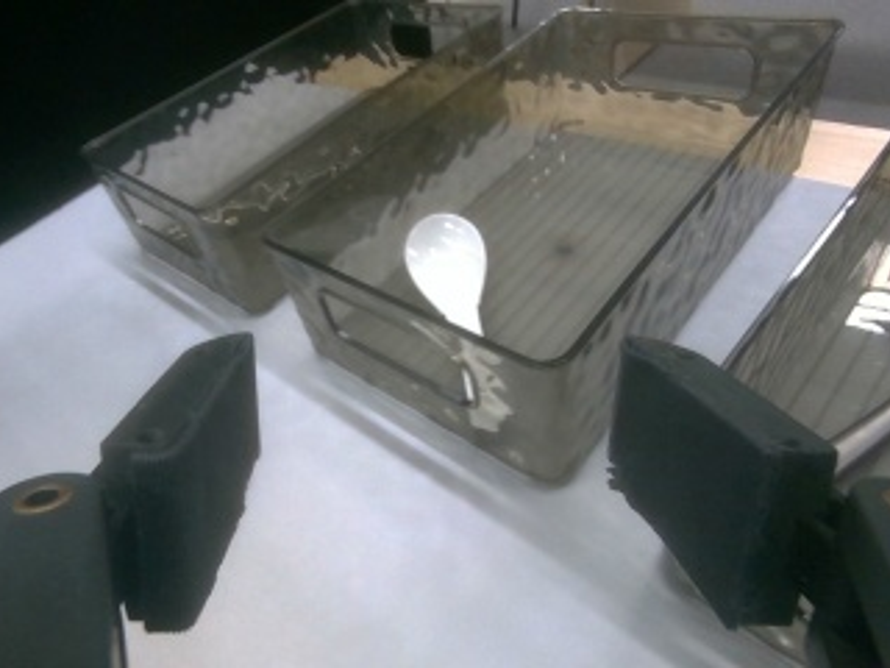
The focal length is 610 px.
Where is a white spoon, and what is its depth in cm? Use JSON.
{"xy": [443, 243], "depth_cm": 32.6}
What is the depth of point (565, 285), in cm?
31.2
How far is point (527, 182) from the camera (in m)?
0.382
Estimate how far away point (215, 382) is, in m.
0.076
